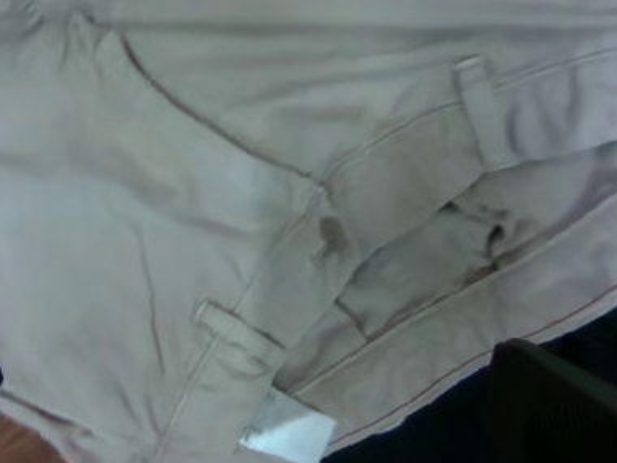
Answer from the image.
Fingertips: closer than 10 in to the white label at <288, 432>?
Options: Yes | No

Yes

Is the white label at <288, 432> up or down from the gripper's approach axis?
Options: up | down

down

